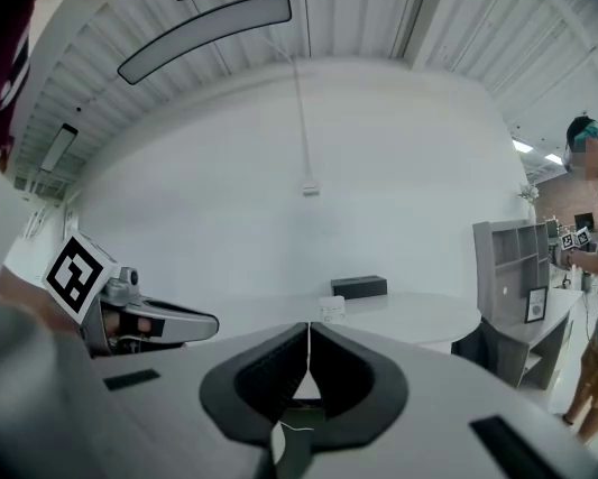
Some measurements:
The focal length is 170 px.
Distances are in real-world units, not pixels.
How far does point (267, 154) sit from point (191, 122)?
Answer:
Around 80.8 cm
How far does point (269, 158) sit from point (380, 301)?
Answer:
Around 93.7 cm
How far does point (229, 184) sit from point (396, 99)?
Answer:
Around 128.2 cm
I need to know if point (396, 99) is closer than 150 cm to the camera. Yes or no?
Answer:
Yes
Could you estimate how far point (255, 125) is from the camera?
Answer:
Around 97.6 cm
